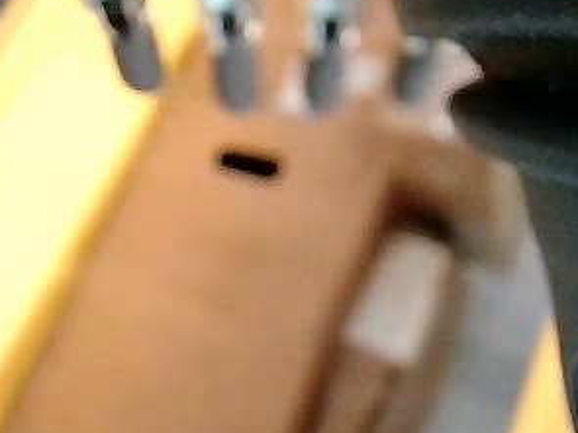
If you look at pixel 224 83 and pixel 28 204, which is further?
pixel 28 204

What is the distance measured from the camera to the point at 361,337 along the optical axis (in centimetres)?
47.0

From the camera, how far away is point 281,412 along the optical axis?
0.445 metres

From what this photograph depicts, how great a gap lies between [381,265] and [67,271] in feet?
1.048

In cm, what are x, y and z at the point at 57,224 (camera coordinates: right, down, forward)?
(-22.8, 0.8, 57.3)

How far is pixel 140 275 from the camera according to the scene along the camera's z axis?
21.90 inches

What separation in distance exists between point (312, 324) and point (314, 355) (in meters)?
0.024

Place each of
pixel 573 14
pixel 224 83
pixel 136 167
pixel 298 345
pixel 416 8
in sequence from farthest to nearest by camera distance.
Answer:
pixel 136 167 → pixel 298 345 → pixel 224 83 → pixel 416 8 → pixel 573 14

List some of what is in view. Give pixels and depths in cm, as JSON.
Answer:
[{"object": "brown box", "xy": [177, 383], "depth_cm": 49.4}]

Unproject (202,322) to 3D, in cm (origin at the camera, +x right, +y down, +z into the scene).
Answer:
(-7.4, 9.1, 50.6)

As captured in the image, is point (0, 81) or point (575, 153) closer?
point (575, 153)

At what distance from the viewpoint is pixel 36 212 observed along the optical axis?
55.2 centimetres

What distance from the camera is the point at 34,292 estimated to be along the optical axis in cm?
56.8

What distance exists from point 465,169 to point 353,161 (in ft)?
0.324

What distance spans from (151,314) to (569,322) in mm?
489

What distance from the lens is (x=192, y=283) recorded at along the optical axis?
526 millimetres

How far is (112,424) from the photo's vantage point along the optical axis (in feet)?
1.659

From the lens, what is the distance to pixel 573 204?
0.067 m
